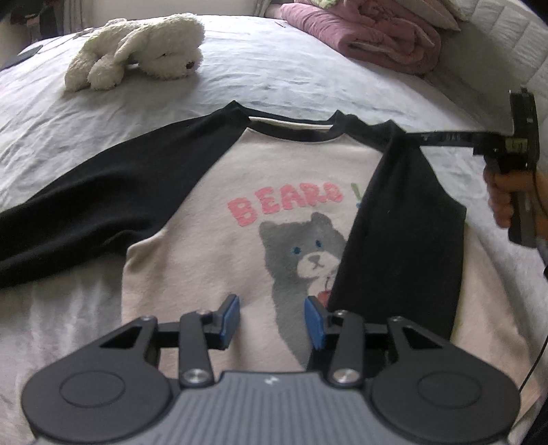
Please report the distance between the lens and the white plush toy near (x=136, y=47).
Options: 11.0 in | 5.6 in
11.0 in
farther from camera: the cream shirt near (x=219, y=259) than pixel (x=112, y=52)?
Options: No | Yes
No
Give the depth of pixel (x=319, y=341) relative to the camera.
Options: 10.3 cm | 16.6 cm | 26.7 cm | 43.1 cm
10.3 cm
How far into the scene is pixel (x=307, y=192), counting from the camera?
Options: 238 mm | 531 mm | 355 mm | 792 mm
238 mm
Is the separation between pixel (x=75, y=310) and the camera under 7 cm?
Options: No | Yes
No
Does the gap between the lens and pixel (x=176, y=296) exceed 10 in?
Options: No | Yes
No
